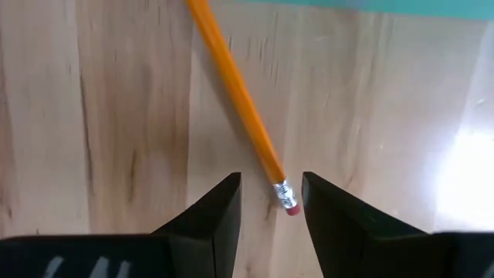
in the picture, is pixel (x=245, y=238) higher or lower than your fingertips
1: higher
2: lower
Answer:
2: lower
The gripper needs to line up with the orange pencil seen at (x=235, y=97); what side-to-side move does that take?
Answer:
left: 2 cm
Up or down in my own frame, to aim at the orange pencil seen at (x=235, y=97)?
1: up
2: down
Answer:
1: up
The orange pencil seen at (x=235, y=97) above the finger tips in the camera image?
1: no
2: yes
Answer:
2: yes
